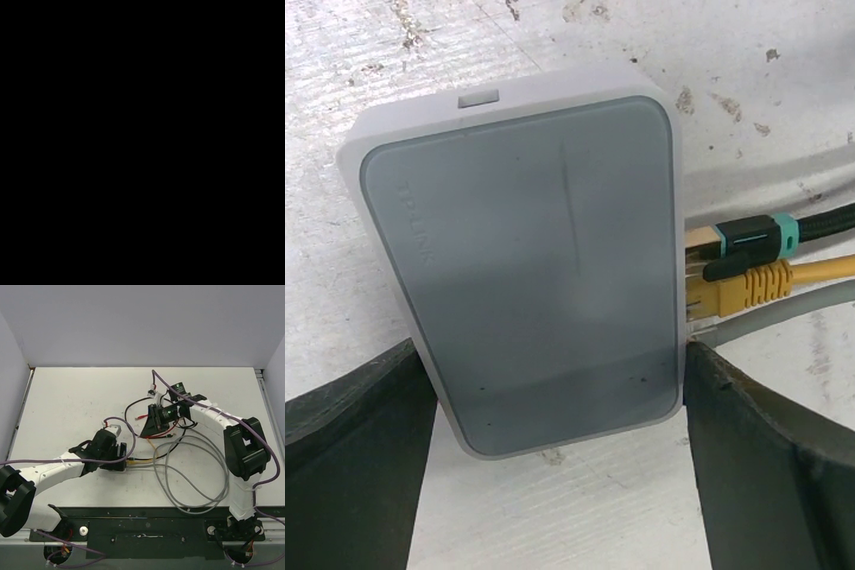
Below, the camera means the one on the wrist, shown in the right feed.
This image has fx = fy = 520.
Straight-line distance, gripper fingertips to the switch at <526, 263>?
4.0 cm
